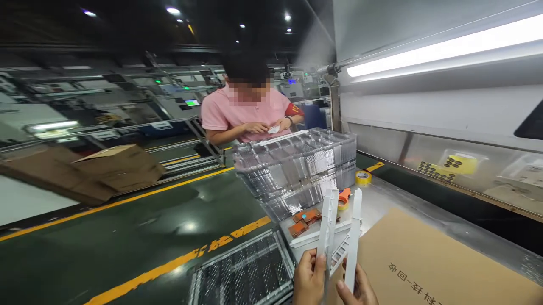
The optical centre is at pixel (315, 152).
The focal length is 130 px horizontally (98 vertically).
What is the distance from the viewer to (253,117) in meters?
0.75

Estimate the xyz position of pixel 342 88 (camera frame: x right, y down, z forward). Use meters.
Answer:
(0.159, -0.507, 0.801)

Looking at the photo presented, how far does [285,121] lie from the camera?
0.77m

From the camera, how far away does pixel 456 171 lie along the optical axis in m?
0.54

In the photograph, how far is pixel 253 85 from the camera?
0.60m

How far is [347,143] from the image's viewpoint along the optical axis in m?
0.65

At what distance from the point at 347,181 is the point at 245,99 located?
777 mm

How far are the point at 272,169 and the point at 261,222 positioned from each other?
1355mm

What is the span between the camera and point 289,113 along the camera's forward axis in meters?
0.92

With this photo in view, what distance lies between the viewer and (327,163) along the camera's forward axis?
25.07 inches

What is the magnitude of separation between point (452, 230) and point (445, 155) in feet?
1.49

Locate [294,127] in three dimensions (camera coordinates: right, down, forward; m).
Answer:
(-0.462, -0.718, 2.911)

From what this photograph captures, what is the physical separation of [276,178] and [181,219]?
7.836ft

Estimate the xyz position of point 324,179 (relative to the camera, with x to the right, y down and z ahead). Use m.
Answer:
(0.046, 0.183, 0.693)

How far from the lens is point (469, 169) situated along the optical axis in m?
0.49

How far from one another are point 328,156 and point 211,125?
654mm

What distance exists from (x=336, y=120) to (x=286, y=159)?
584 millimetres

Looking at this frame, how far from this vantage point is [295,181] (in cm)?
60.4
